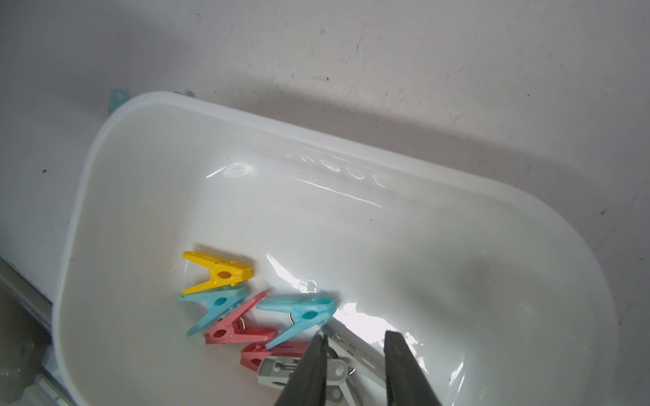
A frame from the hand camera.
- Given the spot at pixel [124, 238] and the spot at pixel [179, 216], return the one farther from the camera.
- The spot at pixel [179, 216].
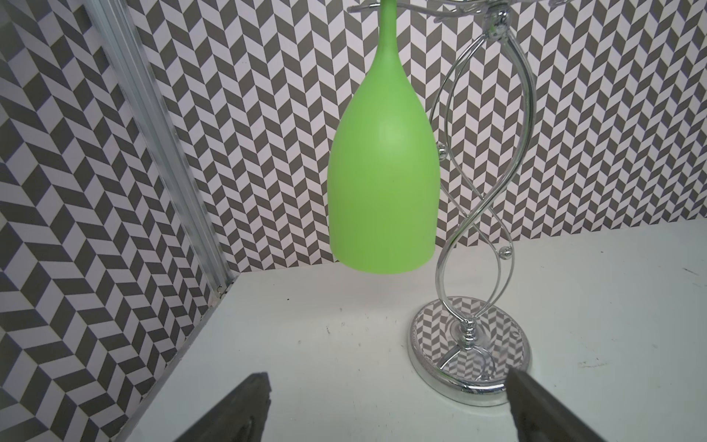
- Given the spot at pixel [389, 369] and the spot at pixel [661, 272], return the one farther from the camera.
- The spot at pixel [661, 272].
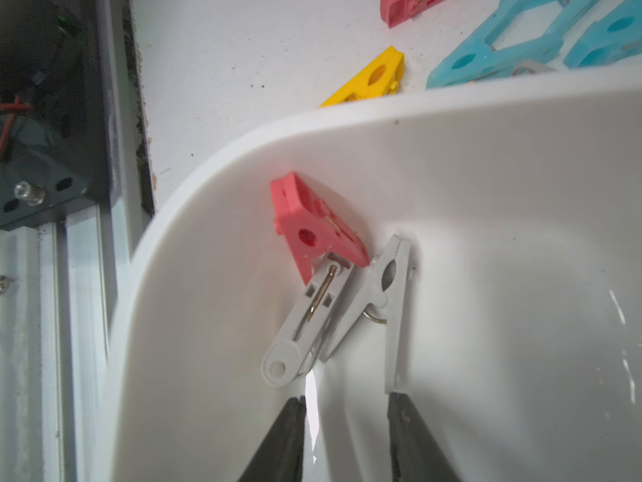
- Given the spot at pixel [424, 47] and the spot at pixel [279, 417], return the one farther from the camera.
- The spot at pixel [424, 47].
